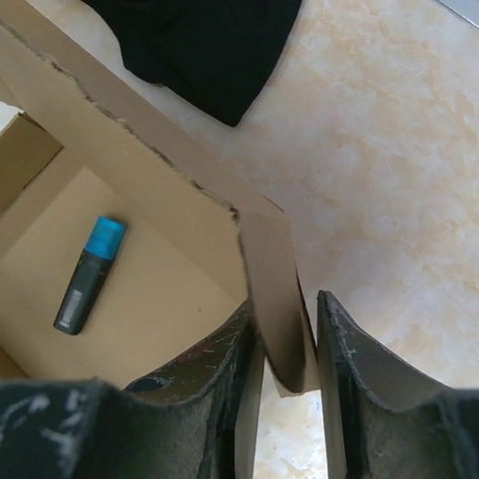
(1) For the blue cap at pixel 107,235 to switch to the other side of the gripper, must it move left or right in the camera's view?
1) right 2) left
Solution: 1
(2) Which border of the frame, left or right, lies furthest from the blue cap at pixel 107,235?
1) left 2) right
Solution: 2
